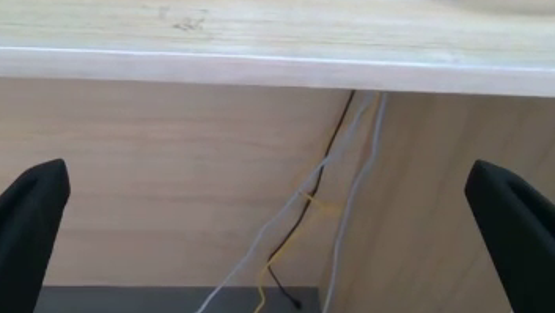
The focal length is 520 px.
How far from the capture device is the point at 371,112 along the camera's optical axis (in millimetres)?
825

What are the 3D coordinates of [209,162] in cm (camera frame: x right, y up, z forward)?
(-12.3, -1.3, 89.0)

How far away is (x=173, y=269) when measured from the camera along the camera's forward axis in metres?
1.091

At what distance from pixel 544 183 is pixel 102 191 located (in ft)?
2.329

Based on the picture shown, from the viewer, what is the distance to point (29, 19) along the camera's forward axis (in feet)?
0.951

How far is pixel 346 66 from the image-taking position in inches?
11.29

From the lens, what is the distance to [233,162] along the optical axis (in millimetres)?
895

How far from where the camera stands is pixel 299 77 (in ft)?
0.944

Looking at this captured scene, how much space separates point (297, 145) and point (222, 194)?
17.3cm

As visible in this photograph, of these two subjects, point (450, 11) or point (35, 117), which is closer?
point (450, 11)

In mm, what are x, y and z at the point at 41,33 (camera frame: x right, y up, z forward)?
(-133, 69, 281)

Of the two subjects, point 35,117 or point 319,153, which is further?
point 319,153

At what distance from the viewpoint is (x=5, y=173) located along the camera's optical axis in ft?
2.804

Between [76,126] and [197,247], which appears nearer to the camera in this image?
[76,126]

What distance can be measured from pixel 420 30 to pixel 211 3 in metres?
0.124

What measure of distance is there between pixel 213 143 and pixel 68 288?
19.99 inches

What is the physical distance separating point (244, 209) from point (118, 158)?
25.8 centimetres

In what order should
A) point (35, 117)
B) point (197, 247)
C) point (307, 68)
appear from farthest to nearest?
point (197, 247) > point (35, 117) > point (307, 68)

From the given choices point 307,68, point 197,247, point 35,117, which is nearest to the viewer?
point 307,68

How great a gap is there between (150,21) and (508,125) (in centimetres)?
37.5

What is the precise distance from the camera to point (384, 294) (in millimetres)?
796

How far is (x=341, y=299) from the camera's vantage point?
0.981 meters

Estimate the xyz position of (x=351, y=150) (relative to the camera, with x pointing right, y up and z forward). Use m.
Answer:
(0.118, 0.008, 0.883)
